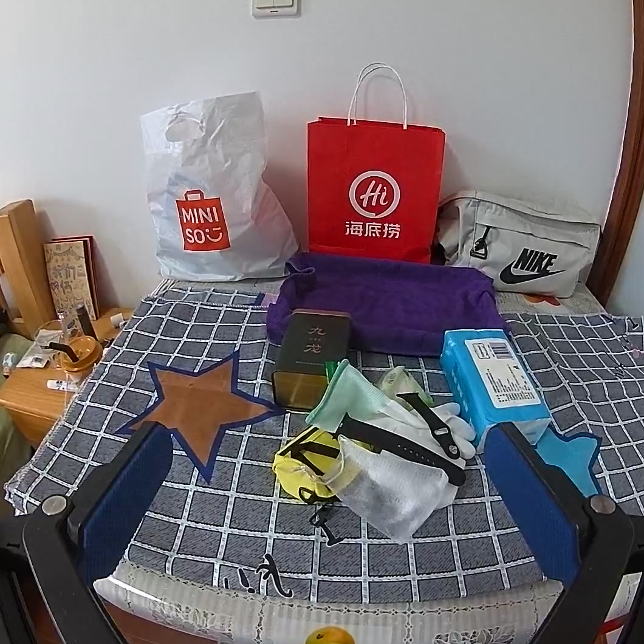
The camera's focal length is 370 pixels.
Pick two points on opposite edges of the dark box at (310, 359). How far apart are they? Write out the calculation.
True span ≈ 13.0 cm
Edge pixels: (295, 411), (325, 312)
Span in the image = √((325 - 295)² + (411 - 312)²) = 103 px
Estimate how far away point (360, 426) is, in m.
0.340
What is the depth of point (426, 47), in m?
0.549
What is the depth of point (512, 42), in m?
0.523
